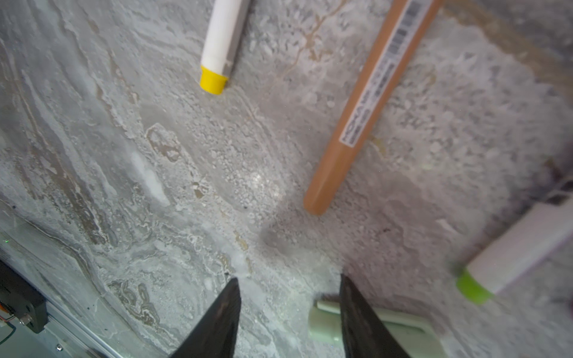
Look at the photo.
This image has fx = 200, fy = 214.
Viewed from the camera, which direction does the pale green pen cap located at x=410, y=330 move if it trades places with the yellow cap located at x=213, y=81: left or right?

left

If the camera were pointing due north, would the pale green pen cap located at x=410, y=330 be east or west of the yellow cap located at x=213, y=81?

east

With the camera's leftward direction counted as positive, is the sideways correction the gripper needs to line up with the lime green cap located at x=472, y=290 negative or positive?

negative

